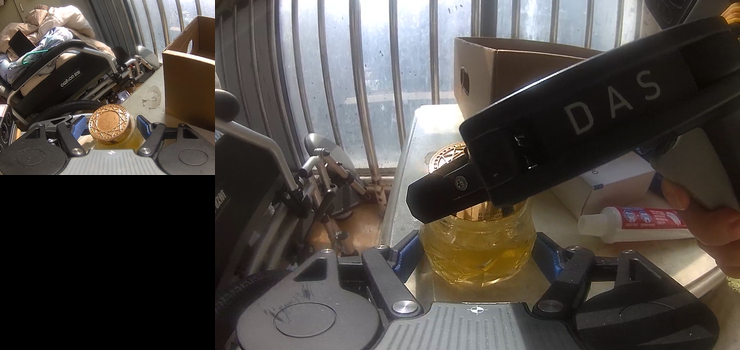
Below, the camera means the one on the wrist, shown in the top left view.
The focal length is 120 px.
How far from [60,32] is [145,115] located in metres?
0.360

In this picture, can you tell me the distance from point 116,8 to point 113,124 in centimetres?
101.2

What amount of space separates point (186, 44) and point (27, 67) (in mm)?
418

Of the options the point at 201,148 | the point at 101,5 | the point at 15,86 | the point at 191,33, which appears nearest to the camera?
the point at 201,148

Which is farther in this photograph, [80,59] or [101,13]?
[101,13]

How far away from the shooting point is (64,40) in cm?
36.7

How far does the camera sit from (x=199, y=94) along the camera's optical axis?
0.110 metres

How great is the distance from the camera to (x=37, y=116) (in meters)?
0.341

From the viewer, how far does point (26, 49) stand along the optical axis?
33.4cm

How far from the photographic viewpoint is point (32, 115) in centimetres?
37.6

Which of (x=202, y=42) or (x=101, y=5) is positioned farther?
(x=101, y=5)

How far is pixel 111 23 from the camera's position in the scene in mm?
1037

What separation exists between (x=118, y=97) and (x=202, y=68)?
45.5 centimetres

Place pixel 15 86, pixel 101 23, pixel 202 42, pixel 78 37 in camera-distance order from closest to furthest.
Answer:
pixel 202 42 < pixel 15 86 < pixel 78 37 < pixel 101 23

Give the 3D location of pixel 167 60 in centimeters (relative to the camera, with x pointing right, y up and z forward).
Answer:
(6.6, 3.0, 11.7)

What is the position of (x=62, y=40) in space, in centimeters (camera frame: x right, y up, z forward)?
(-15.3, 15.7, 35.0)

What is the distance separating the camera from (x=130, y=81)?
20.22 inches

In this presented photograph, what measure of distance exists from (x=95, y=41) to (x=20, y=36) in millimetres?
393

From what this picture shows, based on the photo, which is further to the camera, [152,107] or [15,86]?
[15,86]

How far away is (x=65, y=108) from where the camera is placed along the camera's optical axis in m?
0.381

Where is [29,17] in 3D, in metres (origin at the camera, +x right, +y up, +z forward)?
(-0.340, 0.303, 0.355)

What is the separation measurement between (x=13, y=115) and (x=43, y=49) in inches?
10.94

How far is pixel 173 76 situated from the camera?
0.408 feet
